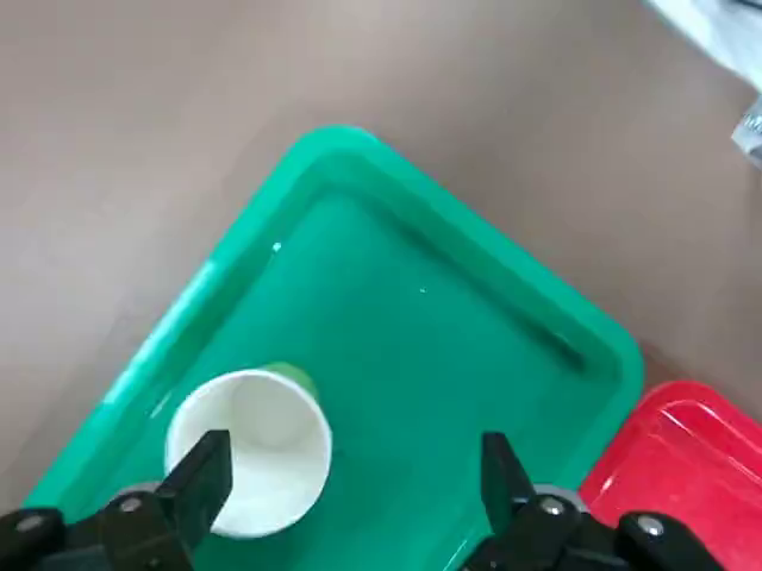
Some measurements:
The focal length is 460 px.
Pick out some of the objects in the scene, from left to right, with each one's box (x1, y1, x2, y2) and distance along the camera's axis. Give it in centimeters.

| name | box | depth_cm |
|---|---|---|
| green plastic tray | [26, 126, 642, 571] | 31.3 |
| white paper cup | [164, 364, 332, 539] | 24.2 |
| red plastic tray | [580, 381, 762, 571] | 32.7 |

